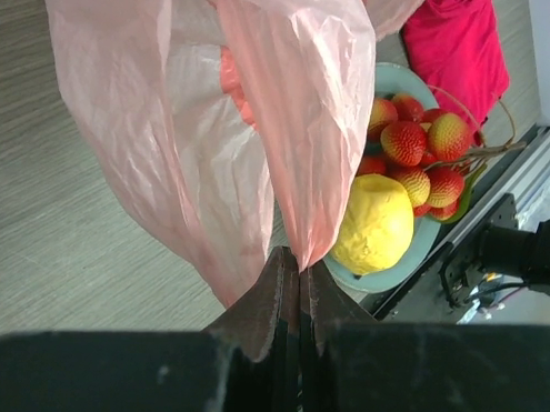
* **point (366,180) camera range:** 33 cm
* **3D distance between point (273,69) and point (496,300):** 61 cm
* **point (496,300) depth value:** 62 cm
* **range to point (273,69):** 13 cm
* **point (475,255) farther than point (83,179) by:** 29 cm
